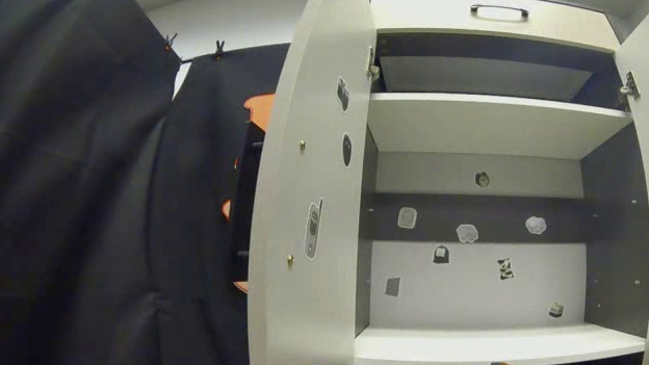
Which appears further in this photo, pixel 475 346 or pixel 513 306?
pixel 513 306

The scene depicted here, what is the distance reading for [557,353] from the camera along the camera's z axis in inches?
12.73

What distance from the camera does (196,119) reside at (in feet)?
3.563

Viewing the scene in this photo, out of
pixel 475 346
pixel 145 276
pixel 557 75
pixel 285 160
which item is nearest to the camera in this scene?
pixel 285 160

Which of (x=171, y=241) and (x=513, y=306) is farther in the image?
(x=171, y=241)

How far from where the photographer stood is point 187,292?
3.041ft

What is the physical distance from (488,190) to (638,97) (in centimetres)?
40.1

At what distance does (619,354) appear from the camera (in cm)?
27.4

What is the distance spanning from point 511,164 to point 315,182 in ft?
1.859

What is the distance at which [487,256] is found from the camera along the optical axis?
629mm

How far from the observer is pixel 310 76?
27.0cm

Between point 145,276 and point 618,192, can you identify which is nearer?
point 618,192

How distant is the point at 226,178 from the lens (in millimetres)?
1021

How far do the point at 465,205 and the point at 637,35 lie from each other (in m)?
0.541

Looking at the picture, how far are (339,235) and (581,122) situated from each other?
48.1cm

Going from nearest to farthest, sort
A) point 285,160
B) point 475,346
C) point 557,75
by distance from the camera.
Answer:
1. point 285,160
2. point 475,346
3. point 557,75

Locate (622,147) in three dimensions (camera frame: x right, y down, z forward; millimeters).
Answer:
(520, -96, 418)

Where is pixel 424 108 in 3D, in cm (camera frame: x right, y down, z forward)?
(16.7, -14.9, 54.7)

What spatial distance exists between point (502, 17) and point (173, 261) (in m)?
1.084

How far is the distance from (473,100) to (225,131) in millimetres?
817

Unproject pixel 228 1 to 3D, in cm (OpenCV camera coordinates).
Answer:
(-54.4, -101.9, 139.1)

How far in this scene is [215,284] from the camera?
37.55 inches

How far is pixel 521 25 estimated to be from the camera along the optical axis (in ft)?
1.547
